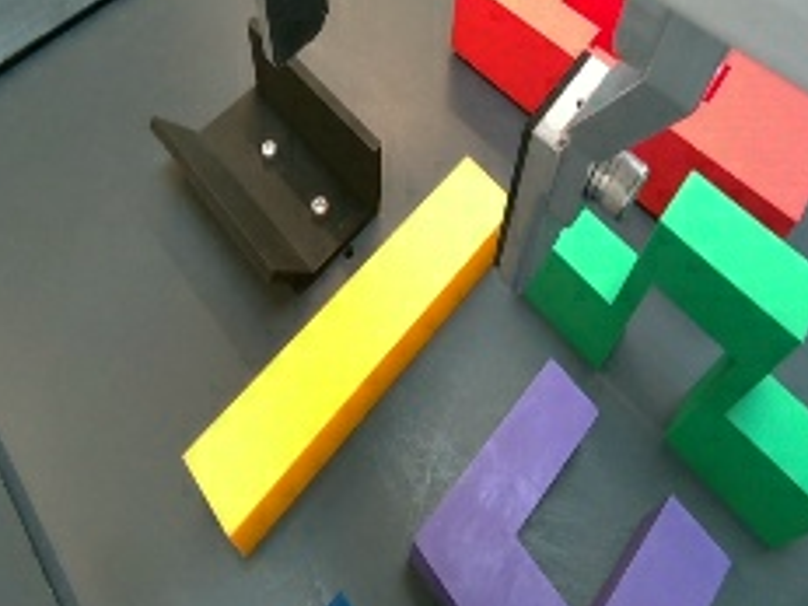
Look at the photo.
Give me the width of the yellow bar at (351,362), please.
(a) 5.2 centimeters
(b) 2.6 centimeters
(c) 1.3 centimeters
a

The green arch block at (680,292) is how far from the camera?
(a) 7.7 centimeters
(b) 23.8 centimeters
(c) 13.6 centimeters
b

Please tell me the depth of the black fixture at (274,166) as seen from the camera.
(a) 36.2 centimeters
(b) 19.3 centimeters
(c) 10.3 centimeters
a

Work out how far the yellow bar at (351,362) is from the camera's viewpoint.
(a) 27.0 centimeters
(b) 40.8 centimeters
a

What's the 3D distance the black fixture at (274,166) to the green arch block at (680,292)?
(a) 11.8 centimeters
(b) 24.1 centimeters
b

